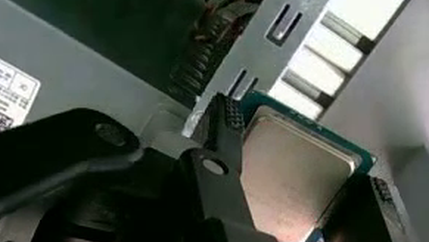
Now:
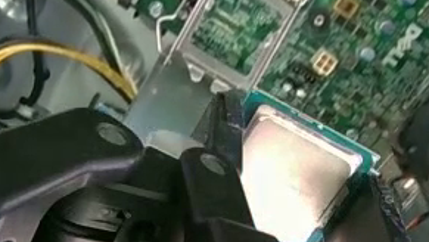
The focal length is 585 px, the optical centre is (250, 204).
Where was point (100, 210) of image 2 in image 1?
moved
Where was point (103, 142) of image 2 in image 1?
on the gripper
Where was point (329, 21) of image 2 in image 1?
out of view
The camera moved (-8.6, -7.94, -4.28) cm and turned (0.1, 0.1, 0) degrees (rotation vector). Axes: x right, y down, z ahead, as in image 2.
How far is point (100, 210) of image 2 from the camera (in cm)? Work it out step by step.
Match in image 1: it moved, so can't triangulate
Depth by eye ≈ 10.5 cm
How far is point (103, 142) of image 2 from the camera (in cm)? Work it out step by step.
Match in image 1: it moves with the camera, so can't triangulate
Depth by eye ≈ 10.4 cm
